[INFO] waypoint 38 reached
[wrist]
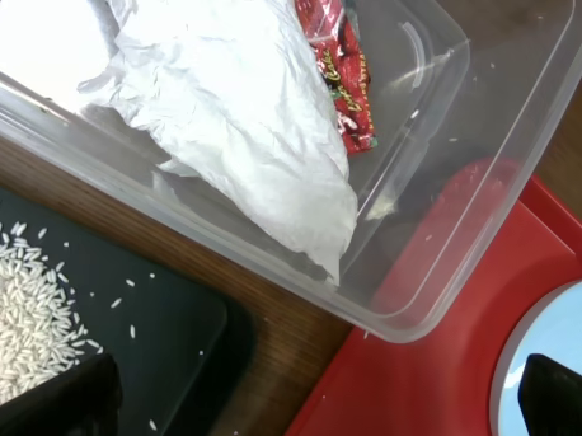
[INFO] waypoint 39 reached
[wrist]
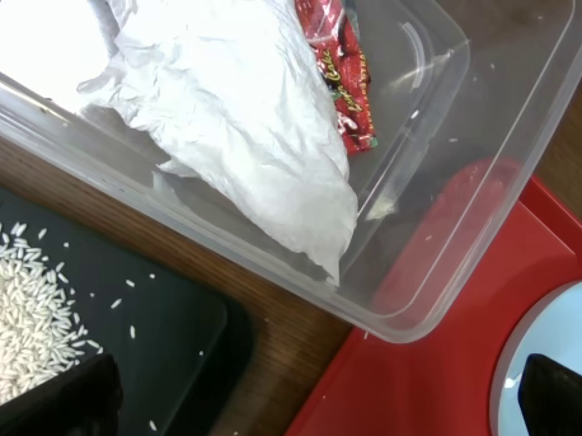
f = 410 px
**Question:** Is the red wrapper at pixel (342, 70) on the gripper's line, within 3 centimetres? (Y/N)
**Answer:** N.

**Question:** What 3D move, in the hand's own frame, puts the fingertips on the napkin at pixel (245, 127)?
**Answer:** Should be 3 centimetres left, 3 centimetres up and 12 centimetres forward.

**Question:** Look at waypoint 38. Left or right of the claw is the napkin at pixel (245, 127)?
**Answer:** Left, that's it.

